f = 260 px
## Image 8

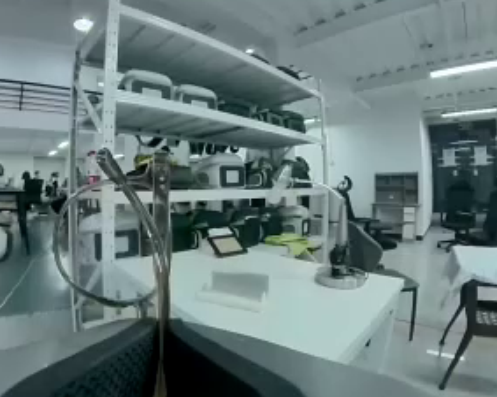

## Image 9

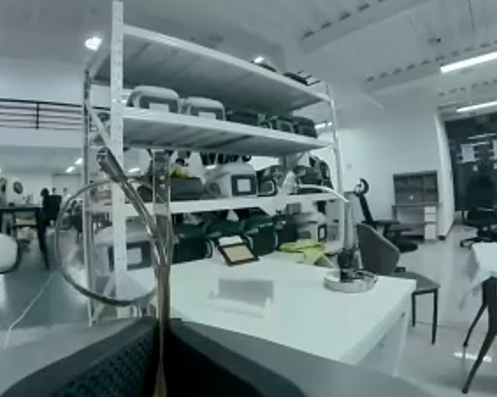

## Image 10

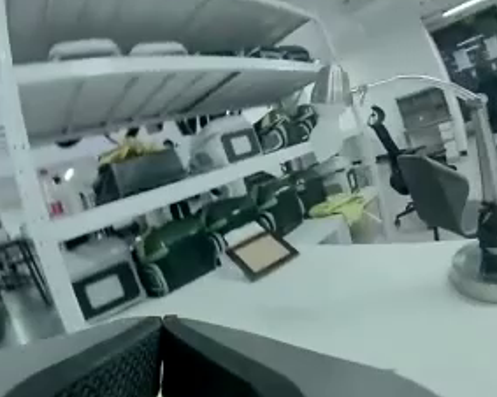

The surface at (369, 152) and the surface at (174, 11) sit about 5 ft from each other.
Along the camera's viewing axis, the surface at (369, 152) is 6 ft out.
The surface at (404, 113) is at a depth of 15 ft.
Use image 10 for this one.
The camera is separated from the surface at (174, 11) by 4 ft.
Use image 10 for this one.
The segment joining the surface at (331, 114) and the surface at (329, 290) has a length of 1 ft.
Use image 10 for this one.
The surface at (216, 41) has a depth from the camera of 5 ft.
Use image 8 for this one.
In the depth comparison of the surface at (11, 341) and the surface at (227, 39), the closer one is the surface at (11, 341).
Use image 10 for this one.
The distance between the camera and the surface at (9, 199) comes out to 14 ft.
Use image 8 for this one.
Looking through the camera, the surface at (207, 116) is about 4 ft away.
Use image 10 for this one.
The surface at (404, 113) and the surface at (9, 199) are 26 ft apart.
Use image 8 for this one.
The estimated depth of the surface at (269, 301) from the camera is 2 ft.
